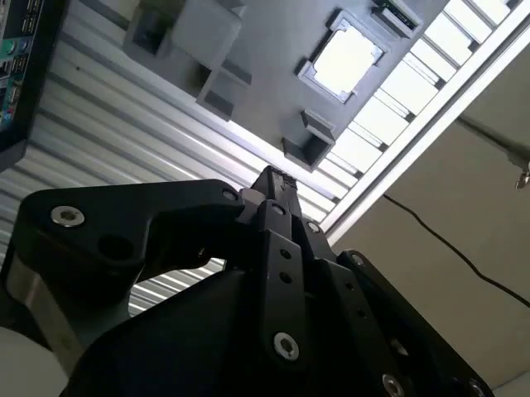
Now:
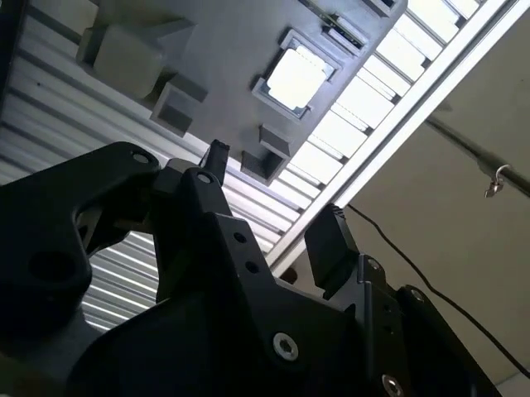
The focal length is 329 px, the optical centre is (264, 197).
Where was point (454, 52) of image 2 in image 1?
[503, 35]
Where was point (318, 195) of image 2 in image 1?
[355, 184]
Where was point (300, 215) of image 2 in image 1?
[335, 205]
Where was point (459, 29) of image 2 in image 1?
[510, 10]
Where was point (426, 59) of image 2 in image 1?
[474, 41]
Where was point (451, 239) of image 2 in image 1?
[461, 237]
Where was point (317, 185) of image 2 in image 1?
[354, 174]
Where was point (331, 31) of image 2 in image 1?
[385, 10]
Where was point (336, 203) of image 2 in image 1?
[372, 193]
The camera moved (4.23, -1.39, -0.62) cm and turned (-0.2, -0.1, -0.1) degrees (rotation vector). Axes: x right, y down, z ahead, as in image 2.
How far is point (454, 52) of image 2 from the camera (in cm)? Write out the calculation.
Match in image 1: (503, 35)
Lens distortion: small
Without the rotation = (503, 35) rotated by (0.2, 0.1, 0.1) degrees = (505, 34)
Disparity in x = 505 - 454 = 51 px
Pixels from centre = 505 - 264 = 241 px
Depth = (focal length × move right - pixels from centre × move ahead) / disparity = (329 × 4.23 - 241 × (-0.62)) / 51 = (1391.67 - (-149.42)) / 51 = 1541.09 / 51 = 30.2 cm
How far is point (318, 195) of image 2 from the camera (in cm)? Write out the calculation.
Match in image 1: (355, 184)
Lens distortion: small
Without the rotation = (355, 184) rotated by (0.2, 0.1, 0.1) degrees = (356, 183)
Disparity in x = 356 - 318 = 38 px
Pixels from centre = 356 - 264 = 92 px
Depth = (focal length × move right - pixels from centre × move ahead) / disparity = (329 × 4.23 - 92 × (-0.62)) / 38 = (1391.67 - (-57.04)) / 38 = 1448.71 / 38 = 38.1 cm
